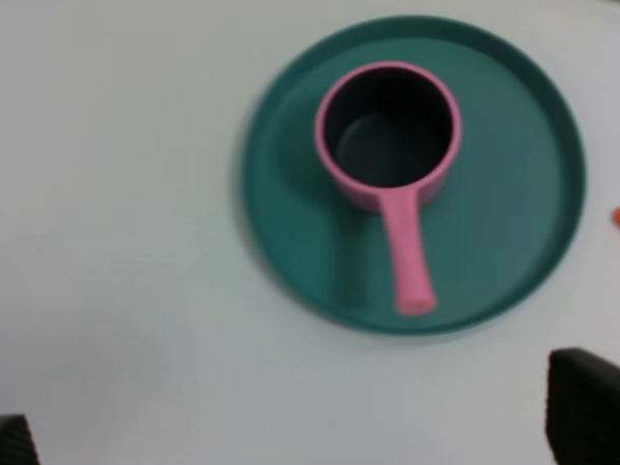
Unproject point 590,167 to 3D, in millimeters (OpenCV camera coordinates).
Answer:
(188, -43, 420)

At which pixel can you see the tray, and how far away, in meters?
(513, 191), 0.421 meters

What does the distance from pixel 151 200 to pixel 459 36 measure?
0.26m

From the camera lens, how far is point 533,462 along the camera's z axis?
37.7 cm

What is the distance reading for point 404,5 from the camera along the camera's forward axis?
0.48 meters

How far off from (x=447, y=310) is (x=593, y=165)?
139 millimetres

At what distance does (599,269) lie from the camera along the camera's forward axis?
1.316 feet

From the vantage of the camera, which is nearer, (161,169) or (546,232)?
(546,232)

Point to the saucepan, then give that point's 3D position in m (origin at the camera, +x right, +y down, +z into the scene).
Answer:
(390, 140), at (0.058, -0.066, 0.445)

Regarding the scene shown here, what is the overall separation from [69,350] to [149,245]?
0.09 metres

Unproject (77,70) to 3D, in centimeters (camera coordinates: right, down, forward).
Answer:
(-18.9, -13.2, 51.2)

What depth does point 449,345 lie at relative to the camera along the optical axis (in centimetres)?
40.5

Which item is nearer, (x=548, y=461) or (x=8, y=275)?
(x=548, y=461)

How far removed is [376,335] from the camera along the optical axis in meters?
0.41

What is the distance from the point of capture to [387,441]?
1.299ft

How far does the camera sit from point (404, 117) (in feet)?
1.46

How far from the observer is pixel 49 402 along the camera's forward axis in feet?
1.46

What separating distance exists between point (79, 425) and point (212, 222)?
169mm
